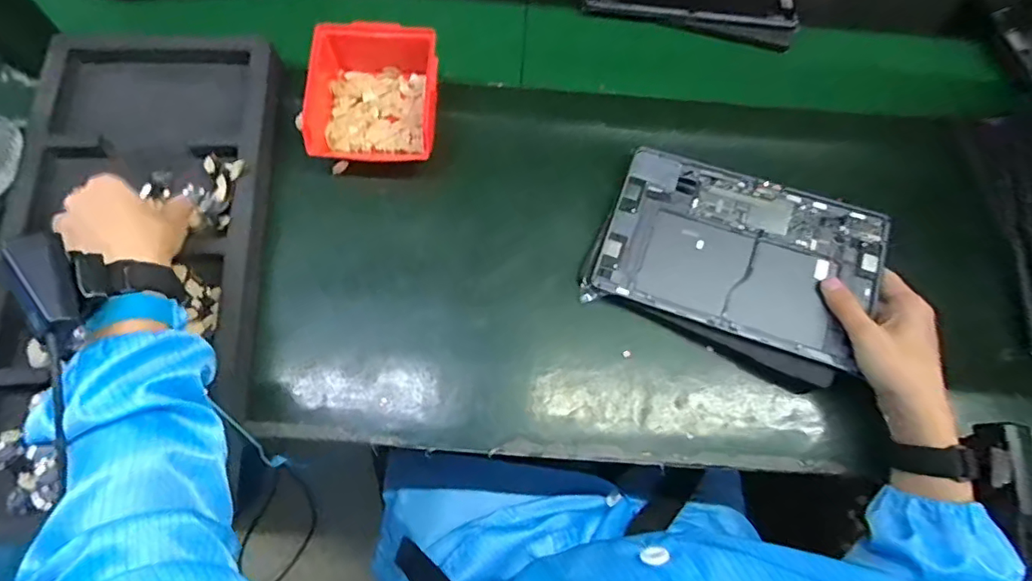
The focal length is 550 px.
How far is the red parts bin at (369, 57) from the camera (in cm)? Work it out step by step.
Edges: (369, 21), (369, 162)
True span ~ 14.6 cm
Apparent span = 162 - 21 = 141 px
Depth = focal length * true span / apparent span = 550 * 14.6 / 141 = 57.0 cm
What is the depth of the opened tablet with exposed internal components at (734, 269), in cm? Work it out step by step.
Edges: (602, 226), (875, 304)
True span ~ 27.3 cm
Apparent span = sqrt((875 - 602)**2 + (304 - 226)**2) = 284 px
Depth = focal length * true span / apparent span = 550 * 27.3 / 284 = 52.9 cm
